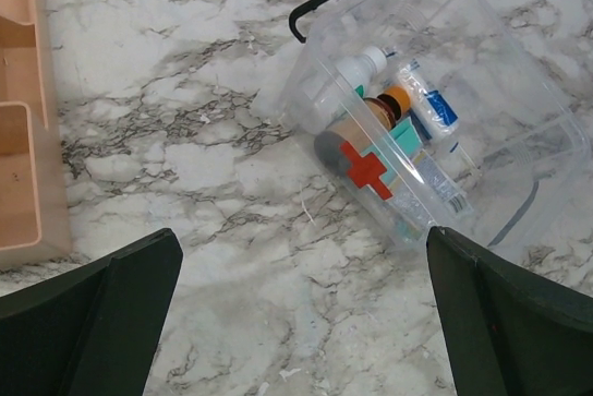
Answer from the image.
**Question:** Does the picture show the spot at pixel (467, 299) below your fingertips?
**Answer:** yep

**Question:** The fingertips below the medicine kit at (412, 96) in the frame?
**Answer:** yep

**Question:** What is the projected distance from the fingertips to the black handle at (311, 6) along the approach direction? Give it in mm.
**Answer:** about 240 millimeters

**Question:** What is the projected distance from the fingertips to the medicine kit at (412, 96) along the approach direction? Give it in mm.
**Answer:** about 248 millimeters

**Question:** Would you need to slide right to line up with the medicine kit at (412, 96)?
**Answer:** yep

